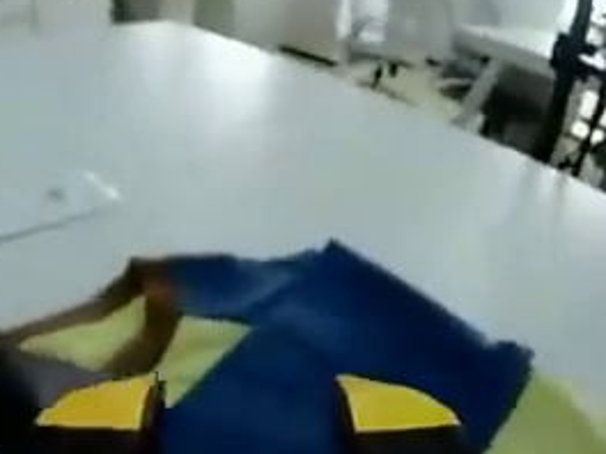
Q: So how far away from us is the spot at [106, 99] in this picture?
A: About 50 centimetres.
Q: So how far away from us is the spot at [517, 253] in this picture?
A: About 36 centimetres.
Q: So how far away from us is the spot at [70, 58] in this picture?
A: About 62 centimetres.
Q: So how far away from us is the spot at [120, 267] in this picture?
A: About 27 centimetres.
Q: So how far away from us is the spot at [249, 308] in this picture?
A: About 26 centimetres.
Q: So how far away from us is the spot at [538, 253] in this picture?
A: About 36 centimetres.
